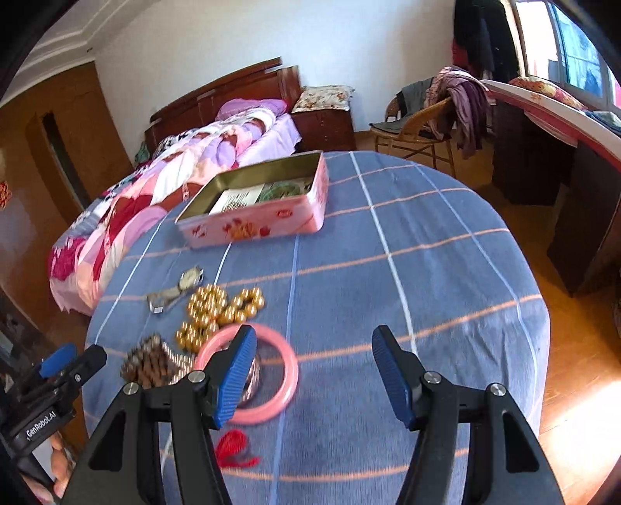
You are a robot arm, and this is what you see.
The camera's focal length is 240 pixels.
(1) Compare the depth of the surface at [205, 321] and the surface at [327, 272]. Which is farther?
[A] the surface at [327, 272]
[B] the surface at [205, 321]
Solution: A
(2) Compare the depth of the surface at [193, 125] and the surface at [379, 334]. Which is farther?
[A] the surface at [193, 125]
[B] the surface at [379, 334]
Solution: A
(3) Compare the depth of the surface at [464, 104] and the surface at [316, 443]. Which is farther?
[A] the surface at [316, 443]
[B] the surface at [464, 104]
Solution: B
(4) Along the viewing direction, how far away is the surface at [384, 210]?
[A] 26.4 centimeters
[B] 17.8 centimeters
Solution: A
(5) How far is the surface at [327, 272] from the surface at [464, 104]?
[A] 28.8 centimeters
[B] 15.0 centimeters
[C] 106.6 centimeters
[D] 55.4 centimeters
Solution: C
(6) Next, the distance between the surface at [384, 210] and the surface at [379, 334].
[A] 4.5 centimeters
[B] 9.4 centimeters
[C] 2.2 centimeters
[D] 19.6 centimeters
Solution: D
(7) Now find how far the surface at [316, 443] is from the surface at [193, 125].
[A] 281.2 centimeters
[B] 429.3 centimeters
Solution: A
